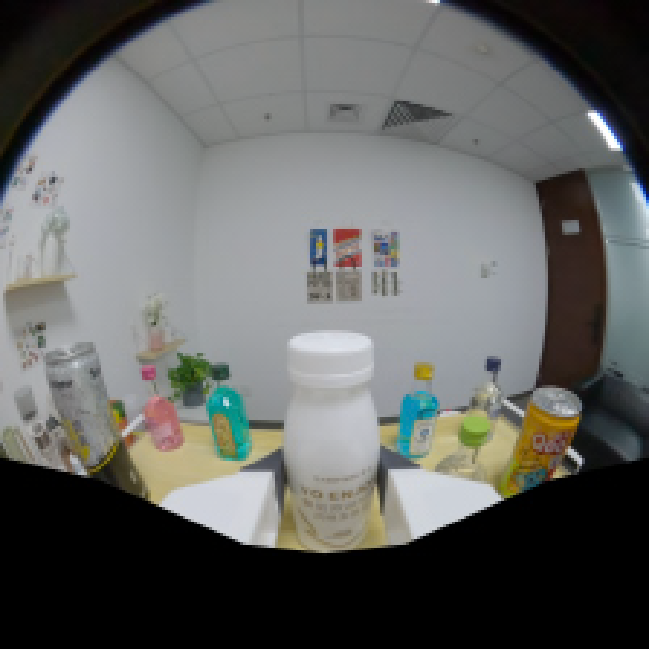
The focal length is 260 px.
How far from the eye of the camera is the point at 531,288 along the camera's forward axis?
6.498ft

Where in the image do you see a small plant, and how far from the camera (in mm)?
(189,378), 1221 mm

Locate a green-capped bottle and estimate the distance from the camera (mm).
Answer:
[467, 444], 115 mm

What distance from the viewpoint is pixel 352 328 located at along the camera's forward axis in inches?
77.47

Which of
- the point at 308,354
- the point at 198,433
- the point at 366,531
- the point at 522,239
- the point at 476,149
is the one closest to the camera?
the point at 308,354

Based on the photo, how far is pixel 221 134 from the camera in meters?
1.536

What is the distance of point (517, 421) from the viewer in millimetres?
1786

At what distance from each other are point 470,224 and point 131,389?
277.9 centimetres

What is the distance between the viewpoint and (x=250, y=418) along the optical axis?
207.0 cm

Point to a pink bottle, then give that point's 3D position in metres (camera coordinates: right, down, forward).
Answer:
(163, 421), at (-0.174, 0.103, 0.219)

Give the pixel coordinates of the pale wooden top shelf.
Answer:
(430, 467)

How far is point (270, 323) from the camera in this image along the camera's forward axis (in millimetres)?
1936

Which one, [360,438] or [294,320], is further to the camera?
[294,320]

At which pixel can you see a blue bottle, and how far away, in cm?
(227,421), 21.5 cm

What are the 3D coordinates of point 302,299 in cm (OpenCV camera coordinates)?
(-16.7, -20.1, 191.6)

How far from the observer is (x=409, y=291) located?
76.11 inches

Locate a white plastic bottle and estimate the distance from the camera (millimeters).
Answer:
[331,441], 102 millimeters

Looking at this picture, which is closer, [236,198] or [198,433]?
[198,433]

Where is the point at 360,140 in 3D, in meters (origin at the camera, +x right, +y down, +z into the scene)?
(0.307, -1.588, 1.712)

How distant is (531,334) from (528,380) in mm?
569

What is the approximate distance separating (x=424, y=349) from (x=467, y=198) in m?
1.451

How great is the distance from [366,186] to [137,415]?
2044 millimetres

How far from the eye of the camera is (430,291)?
194.0 cm
